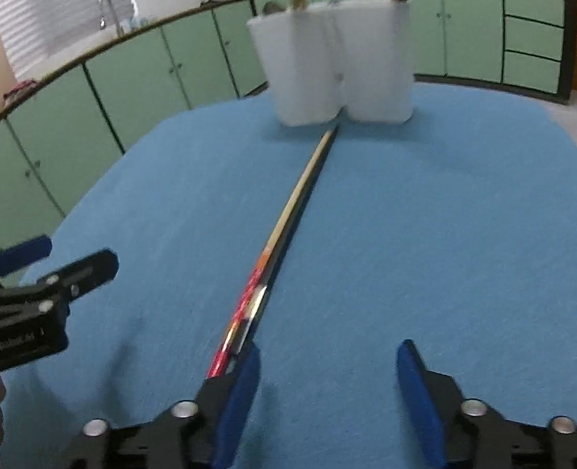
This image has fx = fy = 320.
point (360, 423)/point (432, 80) farther from lens: point (432, 80)
spatial distance point (360, 423) to point (432, 80) (cm): 216.0
point (410, 263) camera distance (cm): 15.9
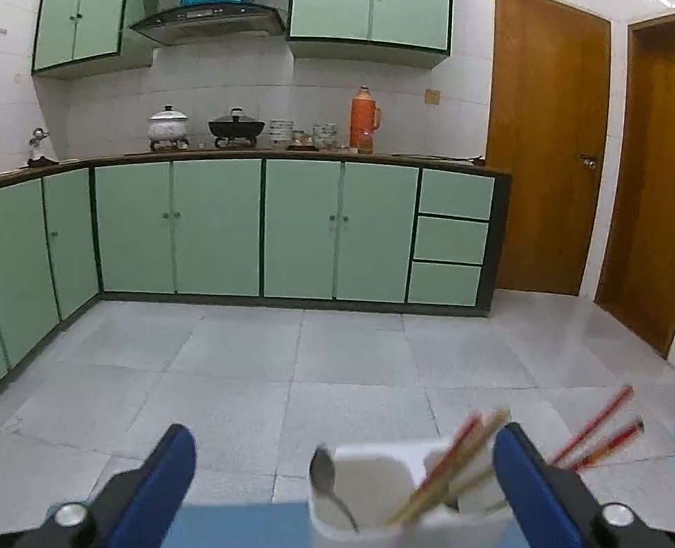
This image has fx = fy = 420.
point (365, 472)/point (432, 311) farther from lens: point (432, 311)
spatial distance point (432, 311) to point (283, 300) (cm): 77.0
point (14, 210) camera distance (cm): 130.6
